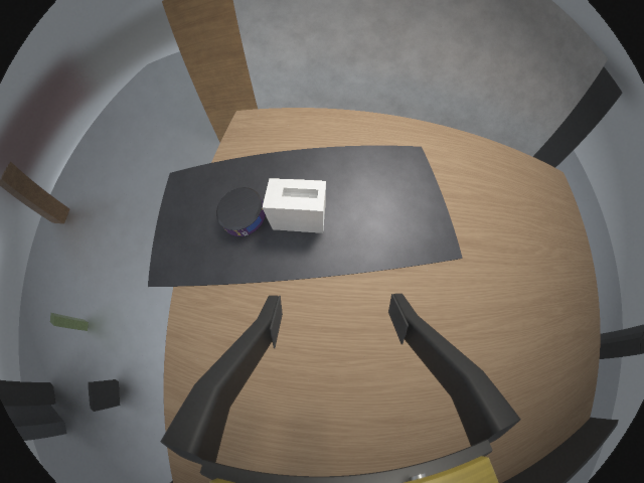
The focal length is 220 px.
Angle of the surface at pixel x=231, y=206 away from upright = 90 degrees
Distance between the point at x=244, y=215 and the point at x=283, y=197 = 0.08 meters
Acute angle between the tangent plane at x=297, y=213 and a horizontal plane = 88 degrees
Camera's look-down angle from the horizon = 69 degrees
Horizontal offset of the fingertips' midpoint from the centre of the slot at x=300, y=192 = 0.17 meters
